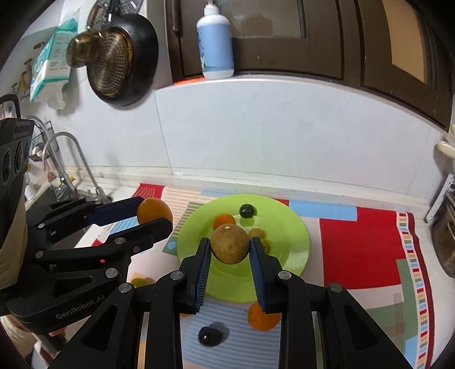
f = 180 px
If a sonar at the camera pinged, whose echo would come back last, the dark fruit at (210, 335) or the dark grape at (247, 211)?
the dark grape
In a depth image where larger numbers mean farther from the camera, which would have the larger value, the dark fruit at (210, 335) or the brown speckled fruit at (229, 243)?
the dark fruit
